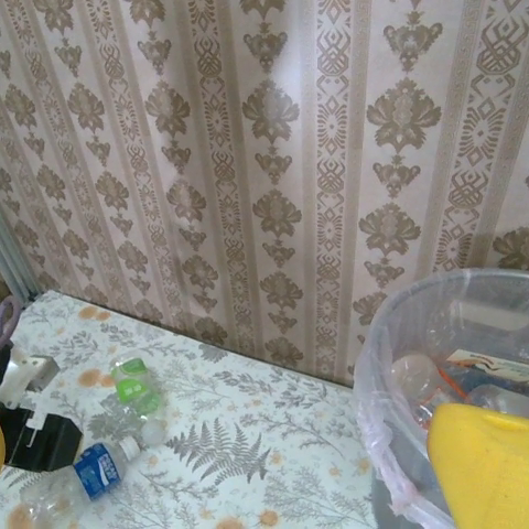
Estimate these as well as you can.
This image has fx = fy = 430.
With respect to the fingers, the translucent bin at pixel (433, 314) is located on the right.
The translucent bin lies ahead of the gripper tips, along the gripper axis, by 0.316 m.
